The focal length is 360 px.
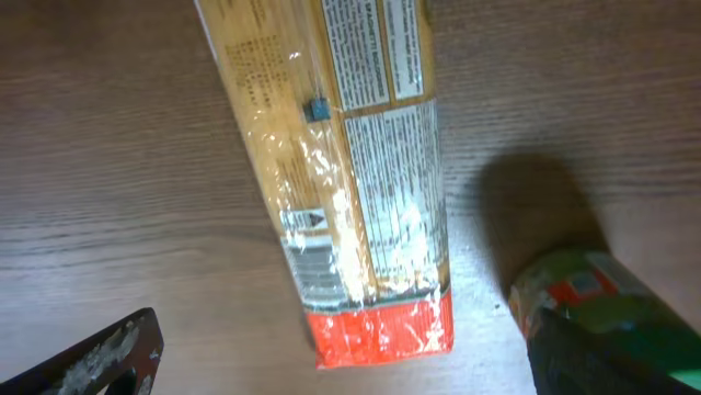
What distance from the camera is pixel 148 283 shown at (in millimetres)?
219

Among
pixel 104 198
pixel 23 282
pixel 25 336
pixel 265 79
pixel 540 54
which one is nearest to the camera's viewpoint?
pixel 265 79

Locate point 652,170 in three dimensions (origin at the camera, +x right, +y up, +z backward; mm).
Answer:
(160, 13, -185)

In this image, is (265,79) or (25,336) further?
(25,336)

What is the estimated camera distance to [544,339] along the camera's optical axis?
0.283 ft

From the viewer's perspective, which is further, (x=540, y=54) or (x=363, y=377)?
(x=363, y=377)

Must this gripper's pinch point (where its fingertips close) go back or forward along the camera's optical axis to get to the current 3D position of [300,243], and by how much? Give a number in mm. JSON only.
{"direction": "forward", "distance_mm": 76}

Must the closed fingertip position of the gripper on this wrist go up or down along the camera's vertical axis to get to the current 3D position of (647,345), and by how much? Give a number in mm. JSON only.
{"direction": "down", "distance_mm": 25}

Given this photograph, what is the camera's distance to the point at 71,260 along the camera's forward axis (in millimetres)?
211

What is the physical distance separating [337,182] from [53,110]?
145 millimetres

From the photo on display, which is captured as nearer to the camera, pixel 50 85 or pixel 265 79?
pixel 265 79

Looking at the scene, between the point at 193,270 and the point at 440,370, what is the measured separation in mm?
183

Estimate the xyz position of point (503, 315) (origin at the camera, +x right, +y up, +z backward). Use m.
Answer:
(0.101, -0.077, -0.230)

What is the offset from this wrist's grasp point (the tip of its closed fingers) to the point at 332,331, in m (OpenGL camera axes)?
(-0.008, -0.040, -0.100)

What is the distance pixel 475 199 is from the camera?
193 mm

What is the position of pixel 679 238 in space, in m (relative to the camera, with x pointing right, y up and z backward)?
(0.192, -0.024, -0.203)

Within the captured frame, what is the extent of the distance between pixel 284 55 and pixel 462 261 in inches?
5.98

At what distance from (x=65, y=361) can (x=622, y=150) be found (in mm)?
231

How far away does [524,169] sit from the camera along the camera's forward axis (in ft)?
0.605

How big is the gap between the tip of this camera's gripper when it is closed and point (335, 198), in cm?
7.2

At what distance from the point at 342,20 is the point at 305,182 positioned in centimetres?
6.6

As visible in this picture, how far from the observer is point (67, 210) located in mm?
196

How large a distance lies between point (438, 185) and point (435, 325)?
8.3 cm

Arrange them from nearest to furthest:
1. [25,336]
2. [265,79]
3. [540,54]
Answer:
1. [265,79]
2. [540,54]
3. [25,336]

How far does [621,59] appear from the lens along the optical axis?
0.527 feet

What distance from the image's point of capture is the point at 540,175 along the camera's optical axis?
18.6cm

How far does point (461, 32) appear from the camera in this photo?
15.6cm
